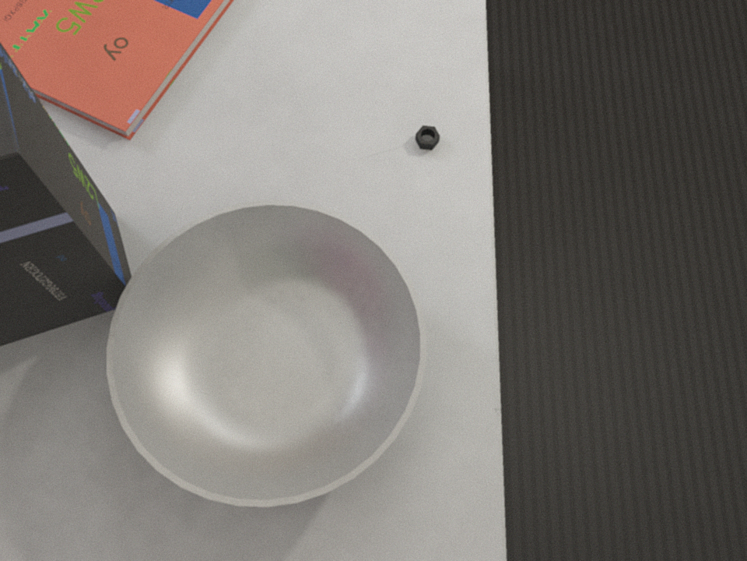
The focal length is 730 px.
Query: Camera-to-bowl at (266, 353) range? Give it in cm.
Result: 38.7
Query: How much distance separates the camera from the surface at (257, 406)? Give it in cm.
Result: 37.6
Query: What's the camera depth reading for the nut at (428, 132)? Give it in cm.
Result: 44.1
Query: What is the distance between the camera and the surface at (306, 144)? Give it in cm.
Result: 44.0
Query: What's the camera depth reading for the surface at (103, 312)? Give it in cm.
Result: 39.6
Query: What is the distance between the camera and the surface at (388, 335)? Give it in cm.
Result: 37.7
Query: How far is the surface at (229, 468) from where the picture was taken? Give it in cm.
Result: 35.1
